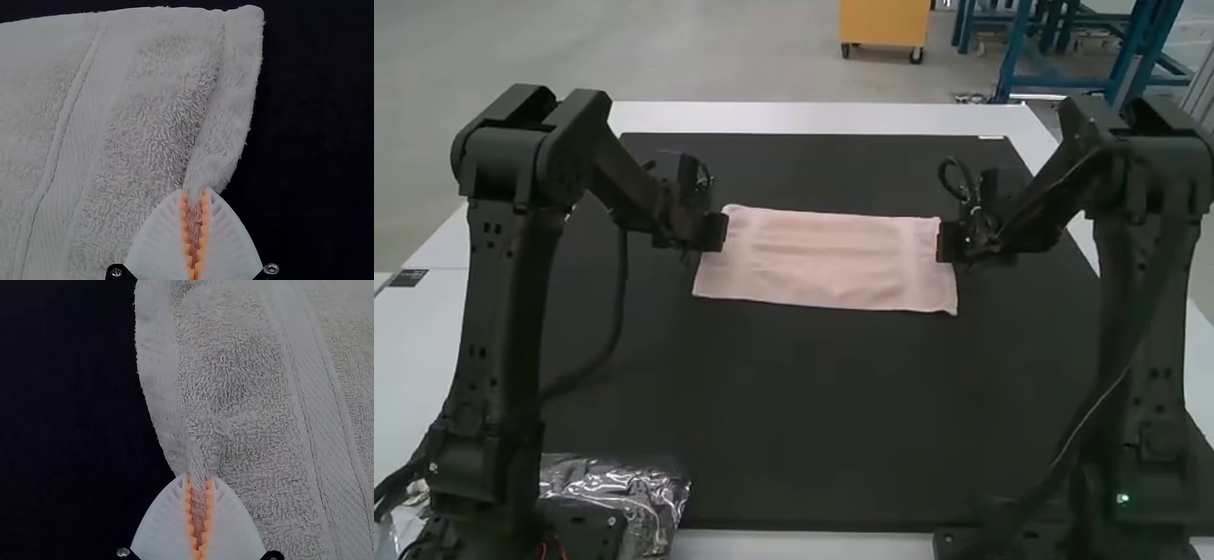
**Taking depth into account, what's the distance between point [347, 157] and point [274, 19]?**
9.0 centimeters

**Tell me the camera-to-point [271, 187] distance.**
12.8 centimeters

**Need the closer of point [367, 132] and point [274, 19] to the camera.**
point [367, 132]

